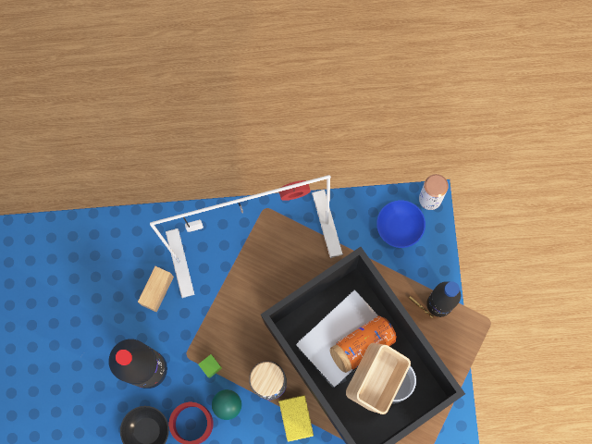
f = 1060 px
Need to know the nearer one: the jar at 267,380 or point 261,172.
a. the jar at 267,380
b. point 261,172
a.

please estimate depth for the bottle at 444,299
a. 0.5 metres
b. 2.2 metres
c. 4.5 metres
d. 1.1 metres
b.

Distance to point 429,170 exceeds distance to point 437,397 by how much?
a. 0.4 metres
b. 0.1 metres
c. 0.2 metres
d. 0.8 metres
d.

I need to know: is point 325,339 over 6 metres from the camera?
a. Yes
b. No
b.

